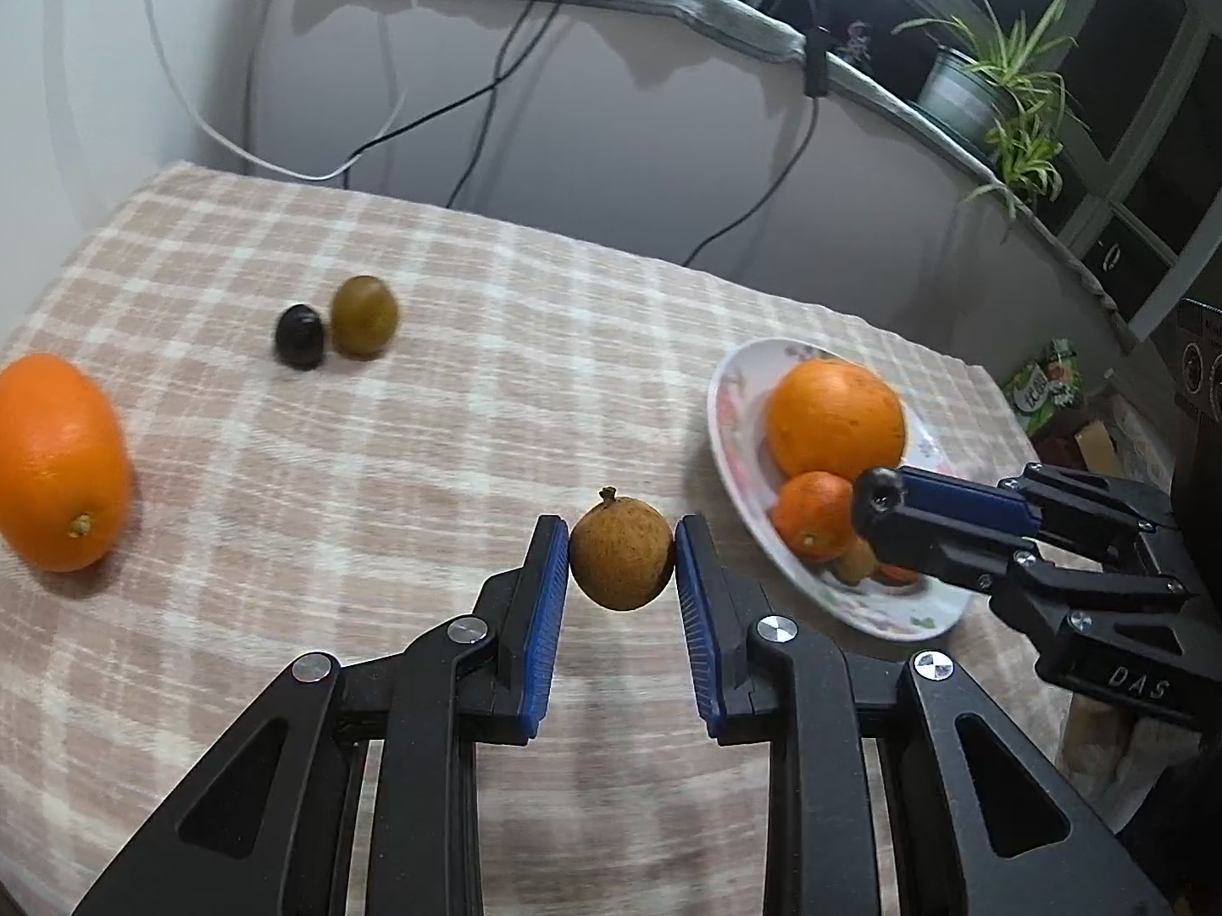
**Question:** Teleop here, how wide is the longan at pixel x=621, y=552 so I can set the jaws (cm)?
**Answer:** about 2.7cm

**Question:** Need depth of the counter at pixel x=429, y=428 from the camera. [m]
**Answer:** about 0.203m

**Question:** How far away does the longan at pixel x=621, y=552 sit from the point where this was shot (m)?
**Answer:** about 0.117m

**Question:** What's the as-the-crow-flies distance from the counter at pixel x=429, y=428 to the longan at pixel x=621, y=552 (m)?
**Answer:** about 0.118m

